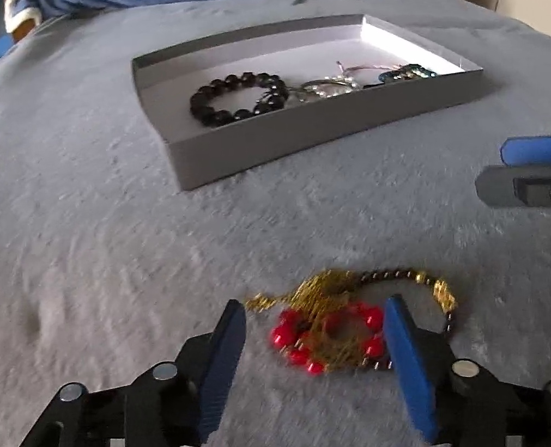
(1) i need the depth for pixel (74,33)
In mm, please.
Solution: 566
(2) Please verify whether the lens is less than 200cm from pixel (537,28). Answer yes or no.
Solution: yes
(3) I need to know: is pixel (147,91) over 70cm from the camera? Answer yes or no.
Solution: no
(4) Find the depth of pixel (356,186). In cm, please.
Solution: 19.4
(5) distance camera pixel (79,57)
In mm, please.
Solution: 428
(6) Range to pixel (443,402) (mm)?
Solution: 61
